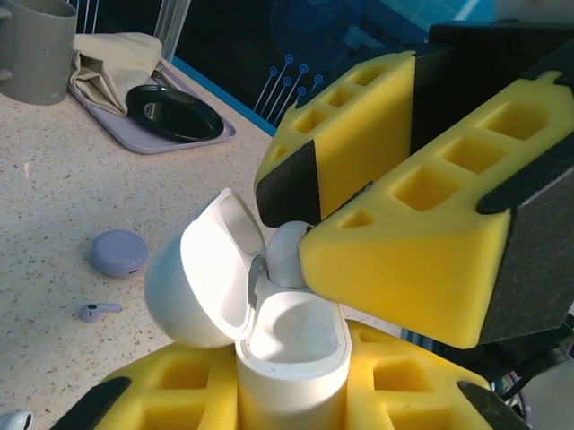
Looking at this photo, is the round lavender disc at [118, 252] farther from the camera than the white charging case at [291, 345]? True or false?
True.
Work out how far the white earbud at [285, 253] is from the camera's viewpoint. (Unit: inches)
3.4 inches.
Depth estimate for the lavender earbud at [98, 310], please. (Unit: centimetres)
27.7 centimetres.
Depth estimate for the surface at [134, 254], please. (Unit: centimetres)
32.3 centimetres.
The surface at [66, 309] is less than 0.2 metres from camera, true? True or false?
False.
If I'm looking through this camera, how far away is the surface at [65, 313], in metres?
0.276 metres.
